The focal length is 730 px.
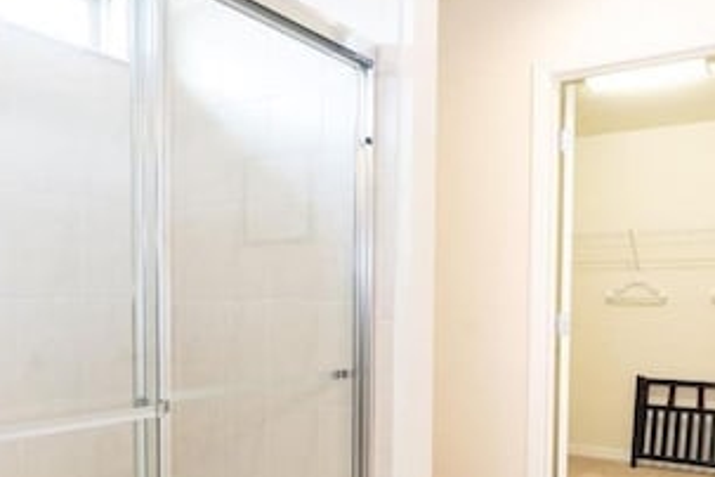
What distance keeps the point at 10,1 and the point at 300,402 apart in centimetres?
144

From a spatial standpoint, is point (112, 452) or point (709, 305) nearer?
point (112, 452)

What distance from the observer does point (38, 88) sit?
2.19 meters

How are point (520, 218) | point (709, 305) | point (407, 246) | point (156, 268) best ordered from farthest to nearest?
point (709, 305) → point (520, 218) → point (407, 246) → point (156, 268)

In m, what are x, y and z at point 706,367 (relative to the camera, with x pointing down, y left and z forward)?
(0.87, -2.34, 4.82)

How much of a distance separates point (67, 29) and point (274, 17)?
2.41ft

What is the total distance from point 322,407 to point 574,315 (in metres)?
3.75

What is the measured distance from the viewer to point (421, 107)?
6.68ft

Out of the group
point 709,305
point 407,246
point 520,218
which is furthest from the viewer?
point 709,305

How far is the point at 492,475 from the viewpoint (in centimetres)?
285

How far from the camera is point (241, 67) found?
1973mm

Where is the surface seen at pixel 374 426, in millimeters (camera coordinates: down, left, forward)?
(529, -48, 1996)

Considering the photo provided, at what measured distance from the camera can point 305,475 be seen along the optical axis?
203 centimetres

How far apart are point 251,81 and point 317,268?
0.53m

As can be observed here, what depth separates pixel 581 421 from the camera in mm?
5207

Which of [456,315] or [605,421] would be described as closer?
[456,315]

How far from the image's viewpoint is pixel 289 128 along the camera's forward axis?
6.88 ft

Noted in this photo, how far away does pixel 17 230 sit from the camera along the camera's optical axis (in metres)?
2.11

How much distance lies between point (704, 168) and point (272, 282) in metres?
3.83

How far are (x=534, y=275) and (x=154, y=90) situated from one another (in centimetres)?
174

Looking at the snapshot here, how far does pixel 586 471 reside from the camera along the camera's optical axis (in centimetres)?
467

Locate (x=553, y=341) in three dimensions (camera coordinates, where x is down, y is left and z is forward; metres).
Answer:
(0.41, -0.76, 2.81)

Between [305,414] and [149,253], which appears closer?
[149,253]
